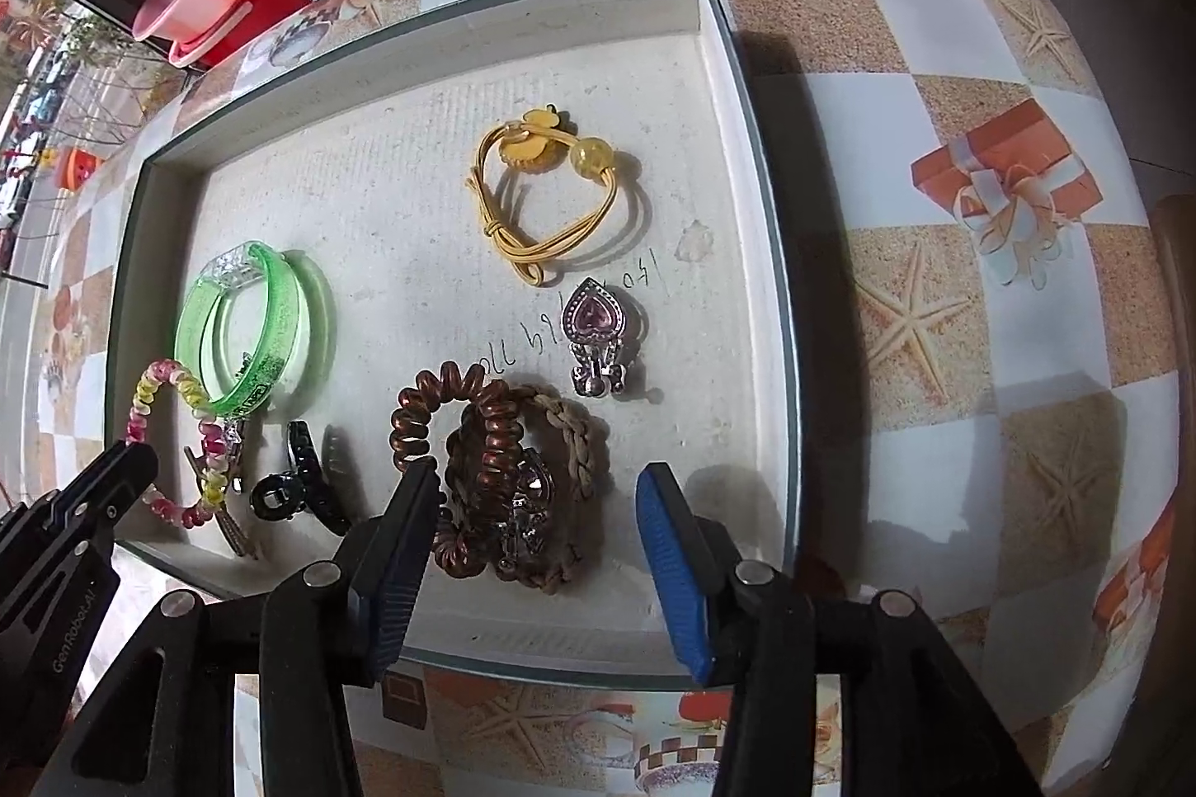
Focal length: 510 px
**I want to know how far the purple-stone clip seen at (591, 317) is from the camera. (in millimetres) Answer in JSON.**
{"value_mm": 145}

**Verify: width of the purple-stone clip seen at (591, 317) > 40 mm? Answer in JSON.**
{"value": false}

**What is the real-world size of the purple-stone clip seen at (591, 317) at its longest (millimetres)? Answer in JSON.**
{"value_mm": 33}

